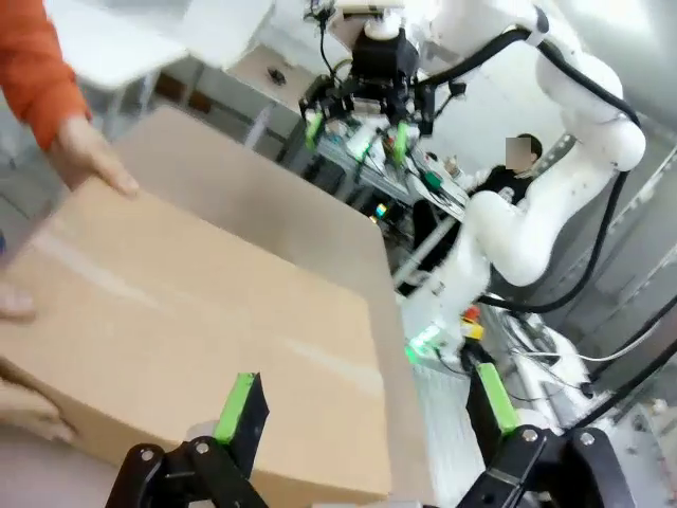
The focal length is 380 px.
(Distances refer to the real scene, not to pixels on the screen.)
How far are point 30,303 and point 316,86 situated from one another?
36.2cm

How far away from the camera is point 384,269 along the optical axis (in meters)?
0.797

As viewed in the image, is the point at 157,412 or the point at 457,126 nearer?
the point at 157,412

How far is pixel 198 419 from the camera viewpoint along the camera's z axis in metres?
0.236

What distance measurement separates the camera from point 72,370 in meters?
0.200

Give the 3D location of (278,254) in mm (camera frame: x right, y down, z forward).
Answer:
(-97, -9, 615)

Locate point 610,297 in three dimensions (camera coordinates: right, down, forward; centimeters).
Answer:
(202.3, 28.2, 234.1)

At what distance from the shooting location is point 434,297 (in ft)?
2.768

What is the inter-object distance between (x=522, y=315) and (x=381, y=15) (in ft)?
3.619

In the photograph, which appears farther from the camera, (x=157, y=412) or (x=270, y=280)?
(x=270, y=280)

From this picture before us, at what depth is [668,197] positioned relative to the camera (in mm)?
2053

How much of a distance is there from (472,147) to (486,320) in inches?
100.17

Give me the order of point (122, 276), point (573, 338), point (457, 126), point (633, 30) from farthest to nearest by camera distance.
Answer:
point (457, 126), point (573, 338), point (633, 30), point (122, 276)

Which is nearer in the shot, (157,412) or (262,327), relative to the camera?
(157,412)

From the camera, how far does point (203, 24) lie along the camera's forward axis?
1.613 metres

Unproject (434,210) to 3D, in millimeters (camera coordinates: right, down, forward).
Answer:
(551, -287, 2152)

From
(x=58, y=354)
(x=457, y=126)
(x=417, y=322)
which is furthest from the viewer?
(x=457, y=126)

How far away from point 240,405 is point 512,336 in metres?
1.112

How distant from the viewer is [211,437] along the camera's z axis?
9.9 cm

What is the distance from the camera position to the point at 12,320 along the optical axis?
0.623 ft

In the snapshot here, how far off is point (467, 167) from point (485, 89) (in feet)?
2.494

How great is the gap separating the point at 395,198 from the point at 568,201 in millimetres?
1220

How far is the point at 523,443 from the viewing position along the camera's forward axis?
0.281 ft
